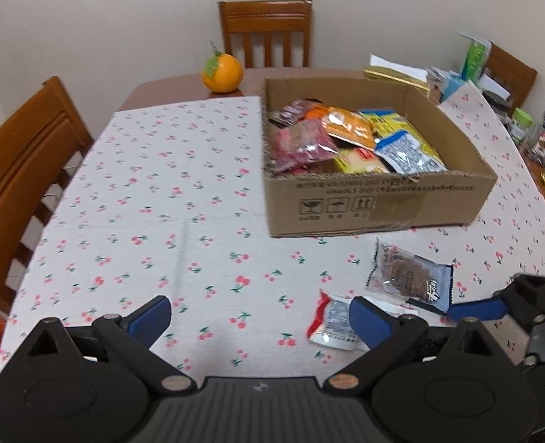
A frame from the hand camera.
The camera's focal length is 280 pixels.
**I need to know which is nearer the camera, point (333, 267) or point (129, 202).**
point (333, 267)

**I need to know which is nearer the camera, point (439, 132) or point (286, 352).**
point (286, 352)

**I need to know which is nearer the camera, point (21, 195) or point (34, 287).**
point (34, 287)

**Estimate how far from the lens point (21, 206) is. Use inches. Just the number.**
12

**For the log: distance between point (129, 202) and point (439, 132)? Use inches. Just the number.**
17

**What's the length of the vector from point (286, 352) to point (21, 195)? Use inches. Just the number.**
17

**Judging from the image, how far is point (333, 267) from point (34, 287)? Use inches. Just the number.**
13

